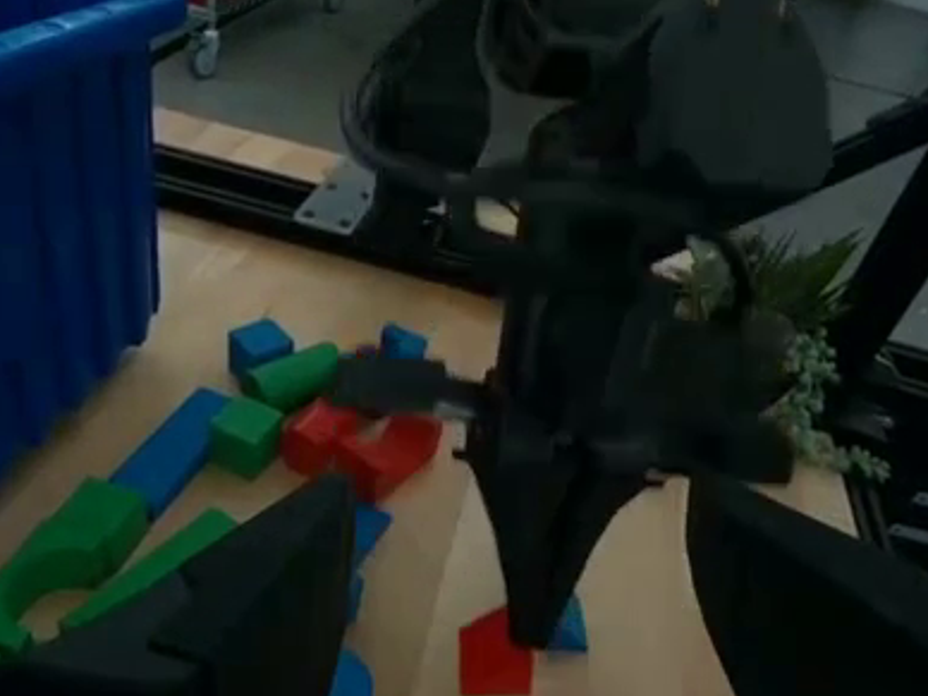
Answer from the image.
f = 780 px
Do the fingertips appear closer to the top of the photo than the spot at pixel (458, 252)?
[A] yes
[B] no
[B]
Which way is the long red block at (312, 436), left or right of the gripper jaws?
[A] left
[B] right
[A]
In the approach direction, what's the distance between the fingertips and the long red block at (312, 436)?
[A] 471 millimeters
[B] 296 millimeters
[B]
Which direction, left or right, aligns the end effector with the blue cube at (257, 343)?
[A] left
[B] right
[A]
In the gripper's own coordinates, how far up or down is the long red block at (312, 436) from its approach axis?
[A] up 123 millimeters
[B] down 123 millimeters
[B]
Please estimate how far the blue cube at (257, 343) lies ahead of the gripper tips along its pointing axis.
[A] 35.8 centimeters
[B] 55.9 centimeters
[A]
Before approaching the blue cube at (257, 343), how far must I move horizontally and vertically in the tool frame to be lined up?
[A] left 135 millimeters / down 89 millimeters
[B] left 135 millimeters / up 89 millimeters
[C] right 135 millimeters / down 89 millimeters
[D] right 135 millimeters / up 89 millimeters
[A]
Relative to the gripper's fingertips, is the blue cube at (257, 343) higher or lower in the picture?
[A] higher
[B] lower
[A]
